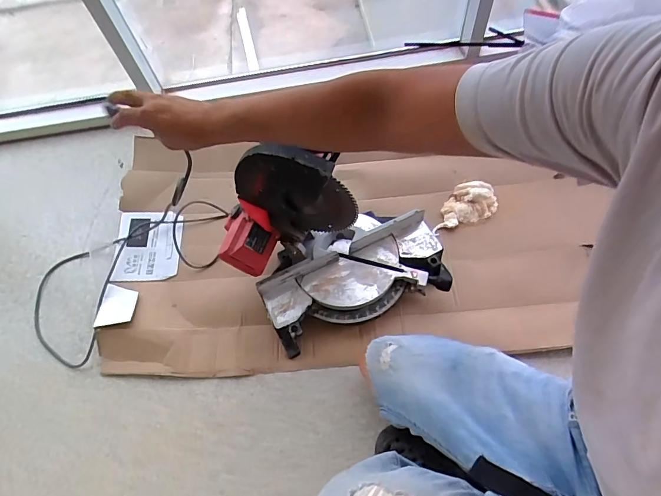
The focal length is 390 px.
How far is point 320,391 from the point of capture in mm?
870

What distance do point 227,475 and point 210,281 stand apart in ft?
1.474

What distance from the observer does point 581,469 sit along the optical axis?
1.489 ft

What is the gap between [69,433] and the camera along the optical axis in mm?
847

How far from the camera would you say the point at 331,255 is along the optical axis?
0.897 meters

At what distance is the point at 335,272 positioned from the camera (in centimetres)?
91.4

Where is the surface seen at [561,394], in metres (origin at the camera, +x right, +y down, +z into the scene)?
(0.328, 0.209, 0.548)

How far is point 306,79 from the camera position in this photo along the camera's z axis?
1.255m

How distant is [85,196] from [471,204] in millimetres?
1127

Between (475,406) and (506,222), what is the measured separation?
1.759ft

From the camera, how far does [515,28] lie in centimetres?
117.4

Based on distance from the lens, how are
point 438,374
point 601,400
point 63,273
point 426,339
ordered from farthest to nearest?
point 63,273 > point 426,339 > point 438,374 > point 601,400

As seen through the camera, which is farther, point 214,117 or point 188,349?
point 188,349

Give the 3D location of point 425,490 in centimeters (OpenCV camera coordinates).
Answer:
(8.1, 20.7, 32.9)

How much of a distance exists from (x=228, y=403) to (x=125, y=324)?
30.8 cm

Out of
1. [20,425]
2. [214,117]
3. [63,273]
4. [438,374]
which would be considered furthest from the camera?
[63,273]

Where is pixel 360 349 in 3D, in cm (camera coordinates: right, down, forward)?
(6.8, 23.3, 88.6)

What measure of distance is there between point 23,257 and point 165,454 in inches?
26.79

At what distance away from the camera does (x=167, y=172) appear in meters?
1.122

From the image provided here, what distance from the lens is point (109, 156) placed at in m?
1.208

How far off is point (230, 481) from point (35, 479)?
40.9 centimetres

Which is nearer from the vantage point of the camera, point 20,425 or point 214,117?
point 214,117
